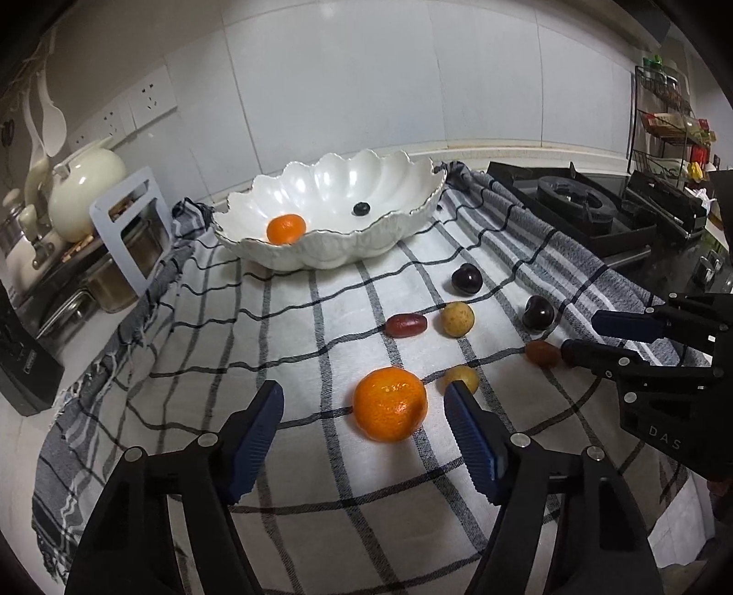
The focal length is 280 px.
[request] In the camera's frame, what displacement brings the checked black-and-white cloth at (x=293, y=462) to where the scalloped white ceramic bowl at (x=390, y=182) is? Give left/right, up/down and forward/back. (Unit: centimeters) Use signs: + is right and down and forward. Answer in JSON.
[reply] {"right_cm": 8.4, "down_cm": -28.4, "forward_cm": 22.8}
[request] With the gripper camera view in mind, would the round orange mandarin be wider than 2 centimetres? Answer in JSON.
[reply] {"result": true}
[request] Against the round orange mandarin, is the scalloped white ceramic bowl at (x=390, y=182) nearer to or farther from the camera? Reply closer or farther. Answer in JSON.
[reply] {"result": "farther"}
[request] Which direction in the image, down or up, should the scalloped white ceramic bowl at (x=390, y=182) be moved toward the round orange mandarin? Answer in JSON.
[reply] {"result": "down"}
